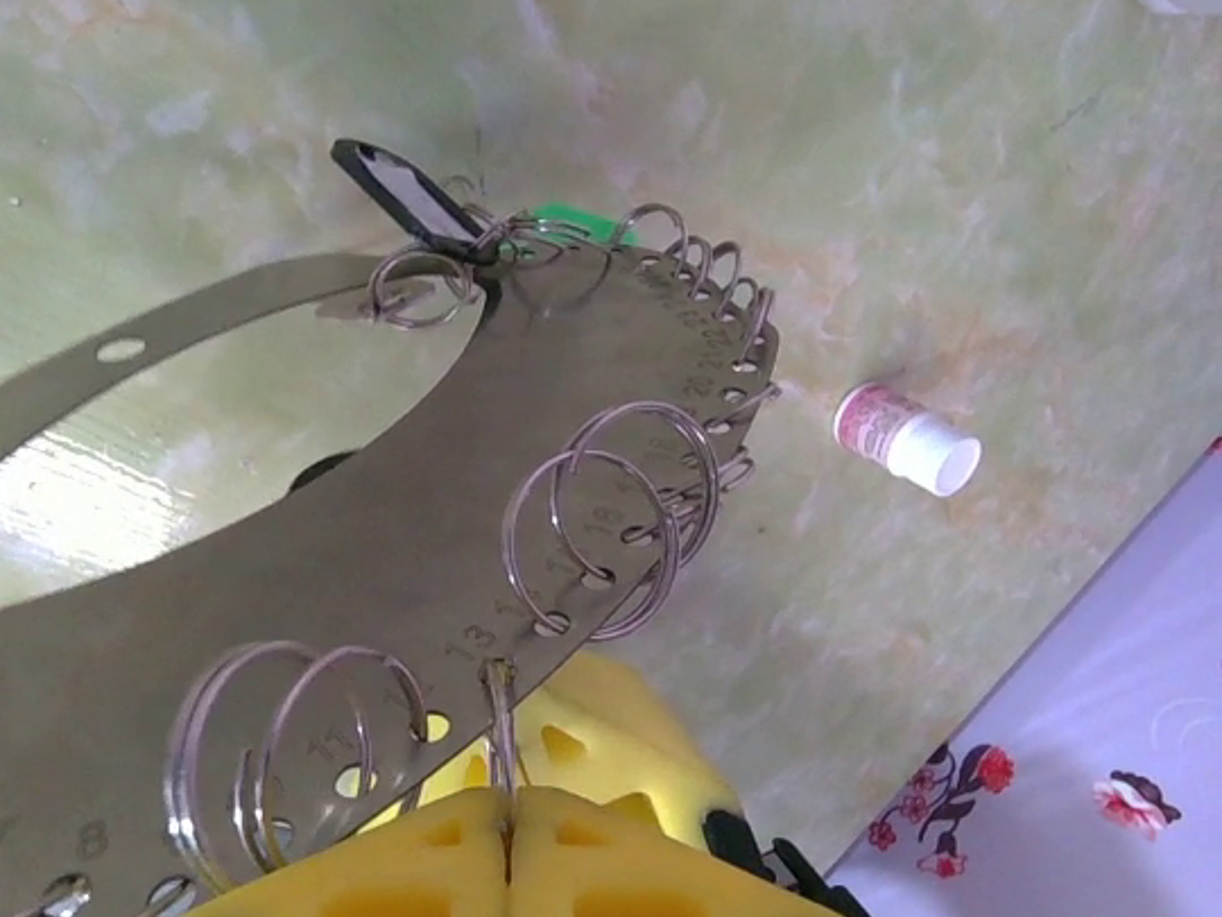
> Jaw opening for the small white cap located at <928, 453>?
~3.2 cm
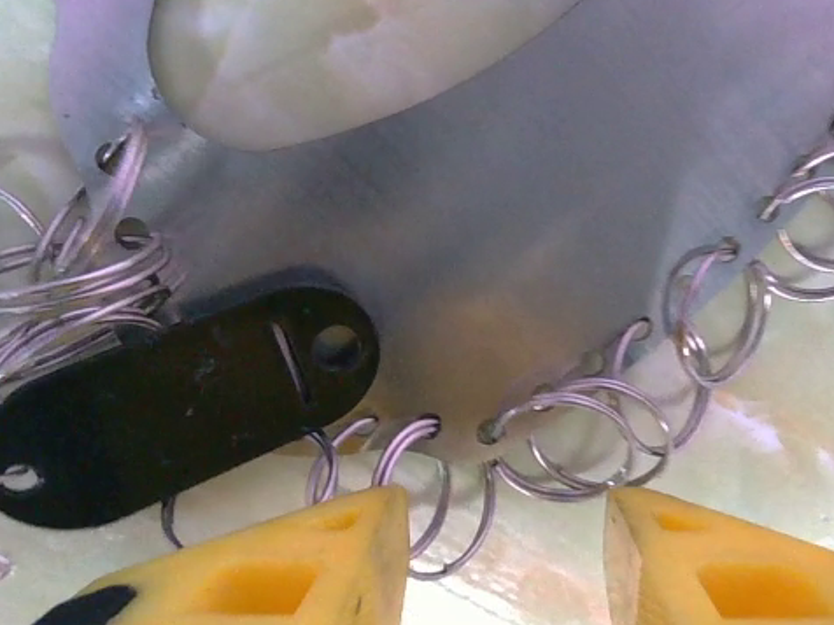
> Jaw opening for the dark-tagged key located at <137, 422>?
~1.9 cm
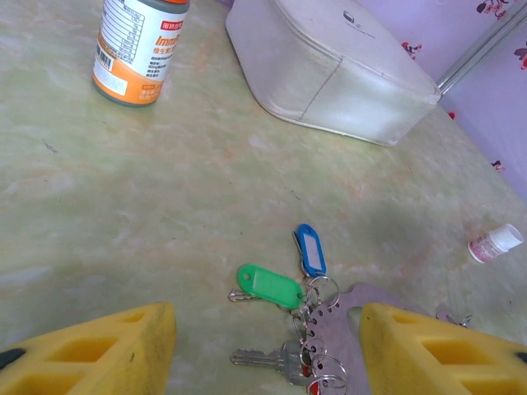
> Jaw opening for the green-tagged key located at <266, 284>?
~1.9 cm
